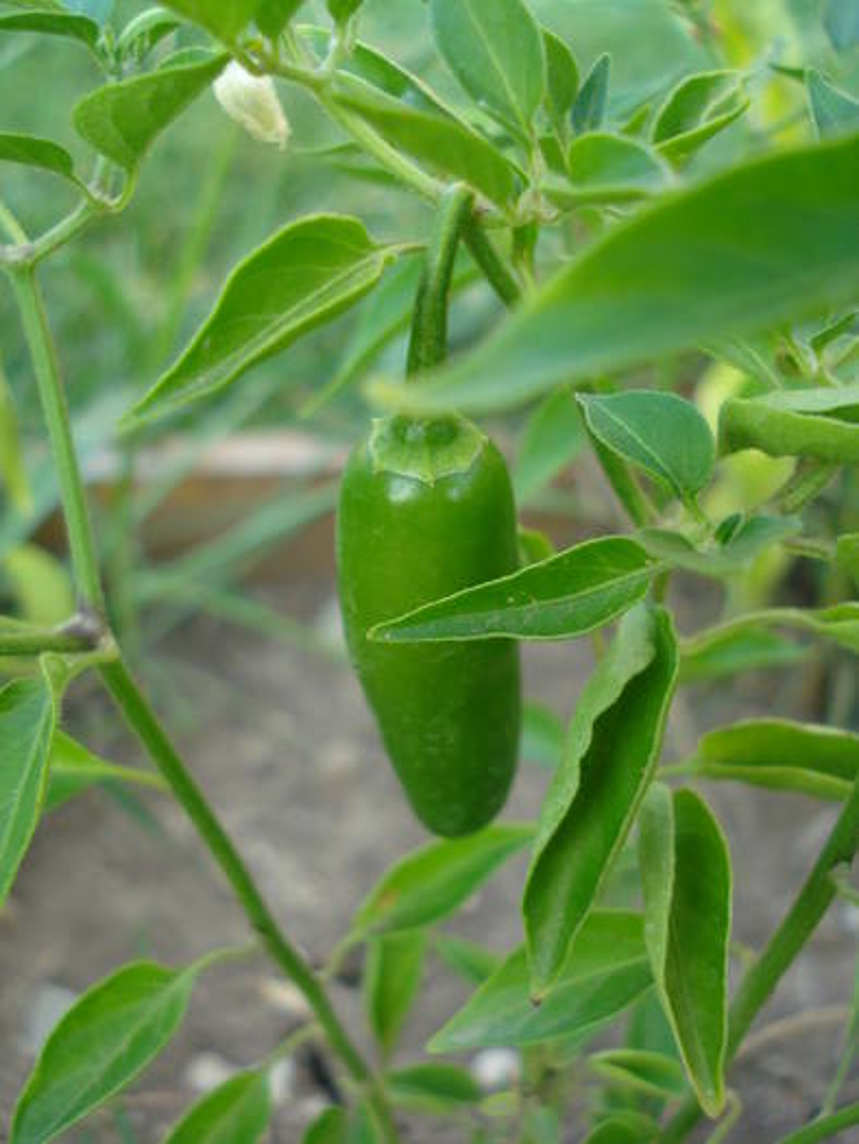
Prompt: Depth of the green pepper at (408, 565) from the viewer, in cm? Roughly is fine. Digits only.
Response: 34

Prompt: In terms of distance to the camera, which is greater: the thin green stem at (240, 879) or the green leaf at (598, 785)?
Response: thin green stem

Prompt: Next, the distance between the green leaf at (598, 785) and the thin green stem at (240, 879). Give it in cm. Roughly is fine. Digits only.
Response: 9

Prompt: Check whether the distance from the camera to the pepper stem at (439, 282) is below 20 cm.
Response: no

